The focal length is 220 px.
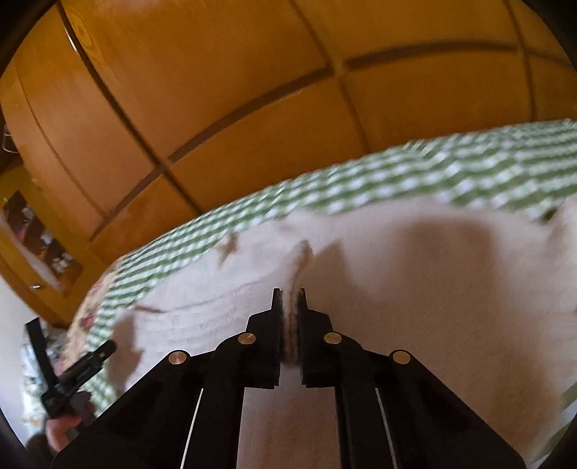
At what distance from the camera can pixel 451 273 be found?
0.403 feet

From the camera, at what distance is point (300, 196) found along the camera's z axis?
0.916 feet

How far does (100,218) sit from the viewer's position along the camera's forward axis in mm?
550

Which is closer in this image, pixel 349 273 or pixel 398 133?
pixel 349 273

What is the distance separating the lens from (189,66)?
0.242m

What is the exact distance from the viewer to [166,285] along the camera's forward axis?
29.4 cm

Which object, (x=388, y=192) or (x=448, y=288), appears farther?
(x=388, y=192)

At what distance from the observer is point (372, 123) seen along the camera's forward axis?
28.7 centimetres

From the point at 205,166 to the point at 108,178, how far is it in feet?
1.040

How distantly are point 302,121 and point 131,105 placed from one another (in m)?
0.334

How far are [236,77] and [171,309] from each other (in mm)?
341

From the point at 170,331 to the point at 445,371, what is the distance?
0.877ft

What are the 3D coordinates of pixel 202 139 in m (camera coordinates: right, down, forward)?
(-0.154, -0.181, 0.347)

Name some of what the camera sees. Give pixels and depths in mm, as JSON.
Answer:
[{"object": "pants", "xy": [414, 289], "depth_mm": 128}]

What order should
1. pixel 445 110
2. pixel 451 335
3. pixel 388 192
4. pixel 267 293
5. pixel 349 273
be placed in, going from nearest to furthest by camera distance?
pixel 451 335 < pixel 349 273 < pixel 267 293 < pixel 388 192 < pixel 445 110

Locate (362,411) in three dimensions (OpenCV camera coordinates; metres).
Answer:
(0.020, 0.046, 0.045)

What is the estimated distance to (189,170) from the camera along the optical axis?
15.67 inches

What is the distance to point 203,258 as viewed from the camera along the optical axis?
0.276 m
